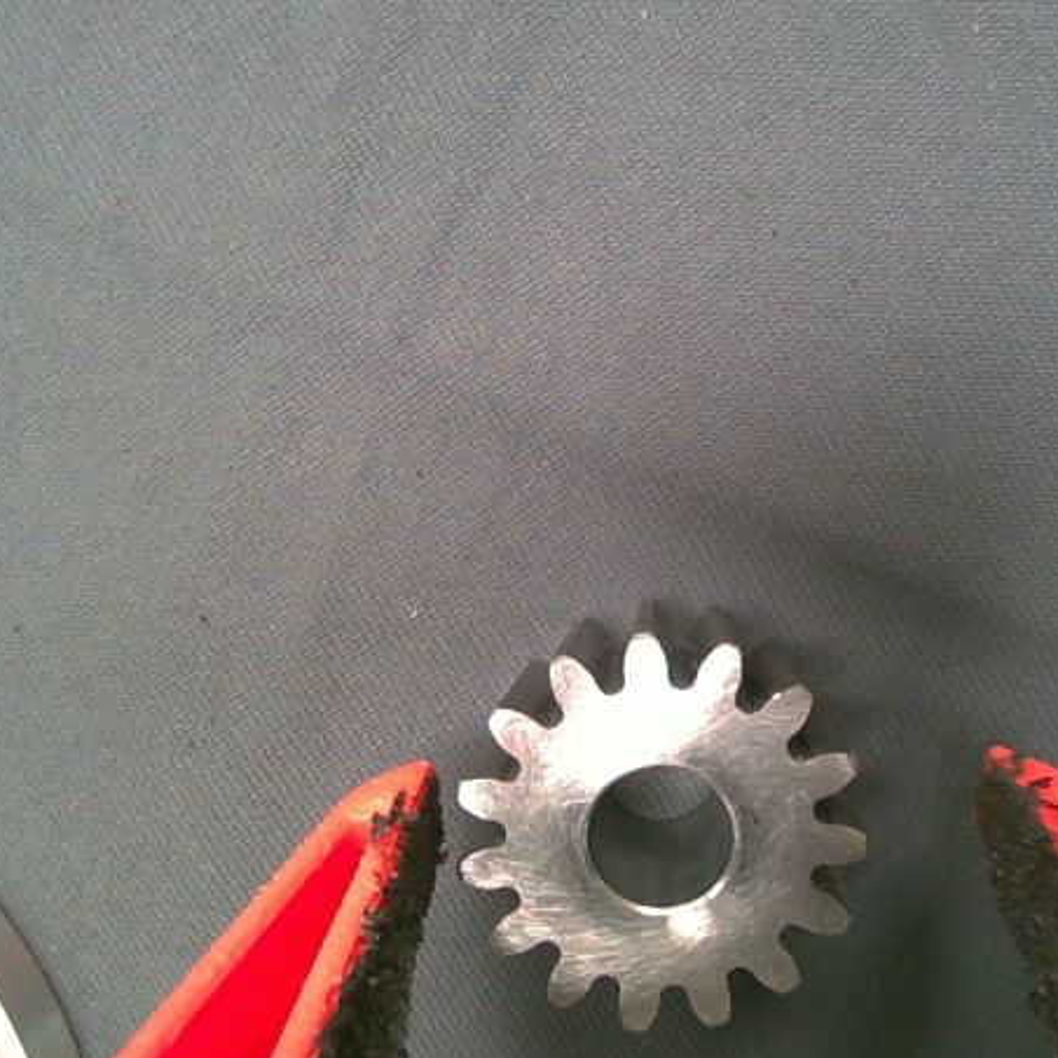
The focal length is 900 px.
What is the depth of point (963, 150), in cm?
10.8
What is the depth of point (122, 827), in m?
0.12
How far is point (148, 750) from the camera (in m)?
0.12
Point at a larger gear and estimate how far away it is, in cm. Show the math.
Location: (694, 726)
Opposite edges: (644, 632), (674, 984)
Size in the image = √((674 - 644)² + (984 - 632)²) = 353 px
Real size ≈ 3.7 cm
Distance from the camera = focal length · real size / size in the image = 900 · 3.7 / 353 = 9.4 cm
